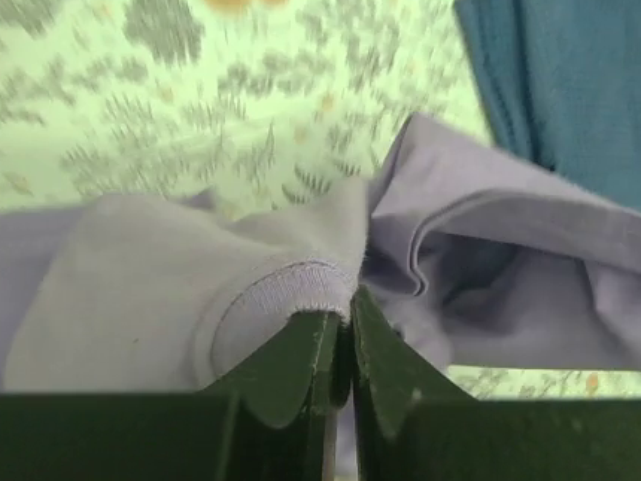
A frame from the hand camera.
Prompt: Give me the range from the camera to the point at 600,395.
(1) 27.1 cm
(2) 128.2 cm
(3) 59.0 cm
Response: (3) 59.0 cm

Prompt: camera to the point at 176,42 distance pls
(1) 25.2 cm
(2) 43.3 cm
Response: (2) 43.3 cm

Prompt: Compute the depth difference, the point at 544,112 minus the point at 24,300.
(1) 31.7 cm
(2) 21.6 cm
Response: (2) 21.6 cm

Prompt: What depth does the camera see the point at 67,58 at?
(1) 79.8 cm
(2) 160.0 cm
(3) 39.9 cm
Response: (3) 39.9 cm

Prompt: is the camera less than 40 cm away from the point at 629,136
(1) Yes
(2) No
Response: (2) No

Prompt: Roughly how far is the point at 67,58 from the point at 600,395 in the actual scene?
(1) 99.3 cm
(2) 172.5 cm
(3) 57.2 cm
Response: (3) 57.2 cm

